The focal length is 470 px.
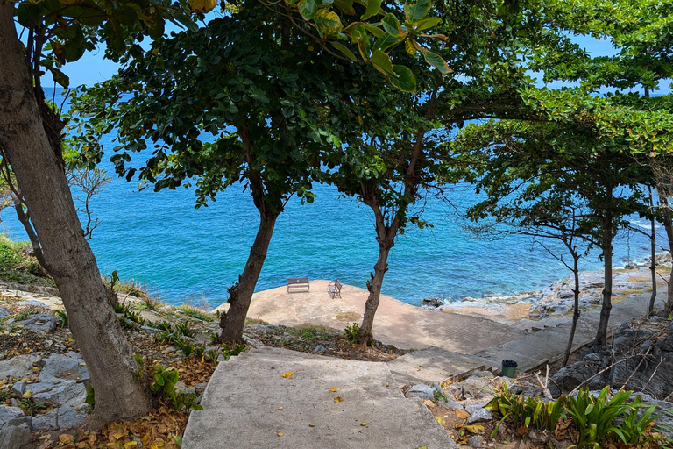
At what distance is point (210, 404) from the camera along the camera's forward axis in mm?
3555

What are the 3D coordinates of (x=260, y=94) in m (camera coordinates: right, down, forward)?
(-0.64, -1.09, 3.93)

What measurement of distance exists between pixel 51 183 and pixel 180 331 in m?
4.32

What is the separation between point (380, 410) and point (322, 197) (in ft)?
169

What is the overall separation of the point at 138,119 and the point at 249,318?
9601 mm

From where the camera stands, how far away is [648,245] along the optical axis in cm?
3372

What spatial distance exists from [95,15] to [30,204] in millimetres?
1227

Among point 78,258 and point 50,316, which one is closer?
point 78,258

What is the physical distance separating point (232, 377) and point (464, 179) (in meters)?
8.53

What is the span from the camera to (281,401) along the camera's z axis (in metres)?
3.68

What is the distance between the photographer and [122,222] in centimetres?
4172

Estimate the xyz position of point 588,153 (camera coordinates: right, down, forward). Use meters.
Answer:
(4.70, -1.33, 8.74)

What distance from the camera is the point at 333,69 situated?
497 centimetres

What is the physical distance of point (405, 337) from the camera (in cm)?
1437

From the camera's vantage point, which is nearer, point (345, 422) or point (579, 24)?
point (345, 422)

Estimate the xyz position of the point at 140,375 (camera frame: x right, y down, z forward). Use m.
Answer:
(-1.44, 1.11, 3.43)

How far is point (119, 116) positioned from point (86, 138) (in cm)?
85

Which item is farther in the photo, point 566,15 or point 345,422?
point 566,15

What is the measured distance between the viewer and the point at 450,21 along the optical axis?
292 inches

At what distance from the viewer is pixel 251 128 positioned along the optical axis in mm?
4641

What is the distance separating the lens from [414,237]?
39.1 meters

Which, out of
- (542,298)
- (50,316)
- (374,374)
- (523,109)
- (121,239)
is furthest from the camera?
(121,239)

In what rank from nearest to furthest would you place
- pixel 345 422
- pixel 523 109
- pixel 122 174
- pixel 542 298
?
pixel 345 422, pixel 122 174, pixel 523 109, pixel 542 298
